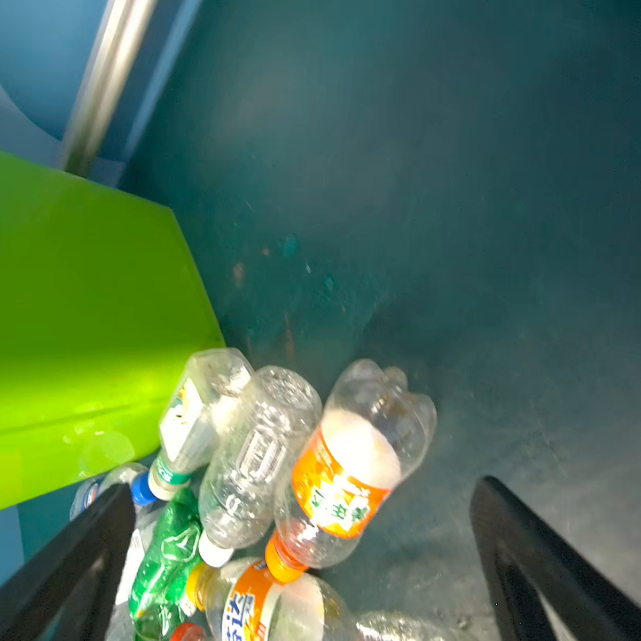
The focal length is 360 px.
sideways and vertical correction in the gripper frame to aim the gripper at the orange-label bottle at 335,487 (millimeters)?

29 mm to the right / 97 mm down

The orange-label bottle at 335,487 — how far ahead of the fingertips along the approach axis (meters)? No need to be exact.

0.08 m

